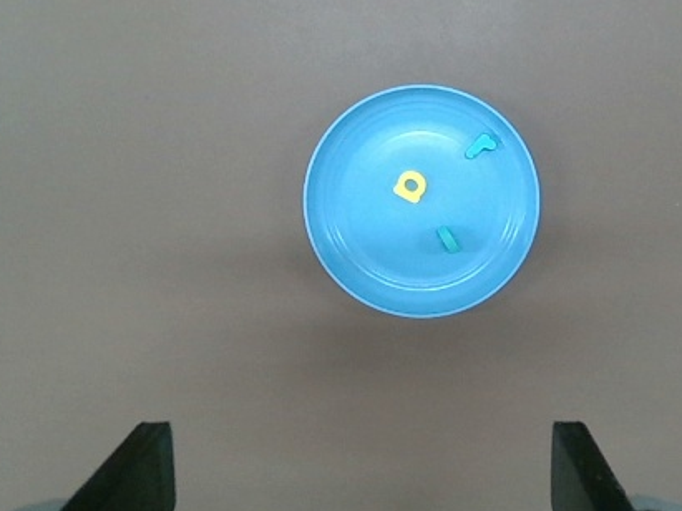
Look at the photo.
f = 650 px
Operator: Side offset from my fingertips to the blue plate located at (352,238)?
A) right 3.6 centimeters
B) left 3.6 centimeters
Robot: B
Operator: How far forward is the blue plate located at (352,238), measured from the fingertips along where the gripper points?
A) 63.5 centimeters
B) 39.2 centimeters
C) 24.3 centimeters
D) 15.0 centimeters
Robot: B
